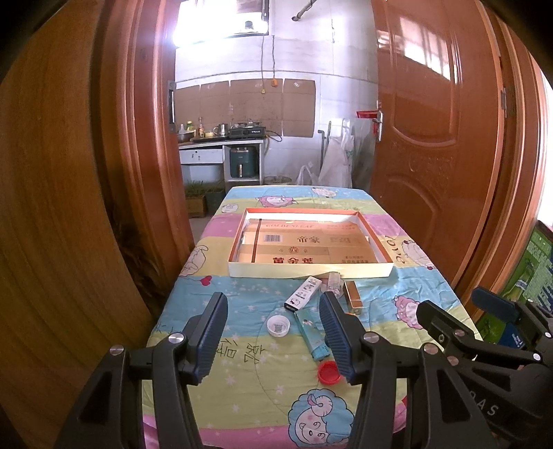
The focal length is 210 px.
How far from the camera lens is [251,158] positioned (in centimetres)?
182.6

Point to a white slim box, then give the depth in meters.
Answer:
(303, 293), 0.323 meters

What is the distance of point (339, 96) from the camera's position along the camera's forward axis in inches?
71.23

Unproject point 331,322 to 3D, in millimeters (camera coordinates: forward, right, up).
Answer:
(94, 27, -39)

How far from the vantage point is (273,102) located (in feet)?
6.148

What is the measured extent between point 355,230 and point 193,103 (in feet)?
7.508

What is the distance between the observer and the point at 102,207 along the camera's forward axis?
7.21 inches

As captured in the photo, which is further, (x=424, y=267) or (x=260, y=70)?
(x=260, y=70)

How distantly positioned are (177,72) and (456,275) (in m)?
2.872

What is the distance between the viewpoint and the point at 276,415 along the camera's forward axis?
6.78 inches

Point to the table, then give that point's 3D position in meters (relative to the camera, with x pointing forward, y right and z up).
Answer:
(242,397), at (0.190, -0.037, -0.176)

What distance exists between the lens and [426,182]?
2.223 feet

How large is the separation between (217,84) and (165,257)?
7.405 ft

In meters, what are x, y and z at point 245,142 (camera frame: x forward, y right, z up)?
(1.615, -0.240, 0.818)

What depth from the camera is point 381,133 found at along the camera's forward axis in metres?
0.986

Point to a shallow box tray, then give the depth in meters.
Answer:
(311, 270), 0.354 meters

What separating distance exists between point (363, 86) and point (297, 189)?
198.5cm

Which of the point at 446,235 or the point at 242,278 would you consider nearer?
the point at 242,278

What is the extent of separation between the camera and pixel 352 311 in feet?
0.949

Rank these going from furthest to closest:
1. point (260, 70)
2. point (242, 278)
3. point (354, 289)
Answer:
point (260, 70), point (242, 278), point (354, 289)

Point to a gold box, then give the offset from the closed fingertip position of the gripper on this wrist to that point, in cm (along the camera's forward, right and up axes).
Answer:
(353, 294), offset (17.7, 12.2, -4.8)

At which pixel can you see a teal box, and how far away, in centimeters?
[311,333], 25.8 centimeters
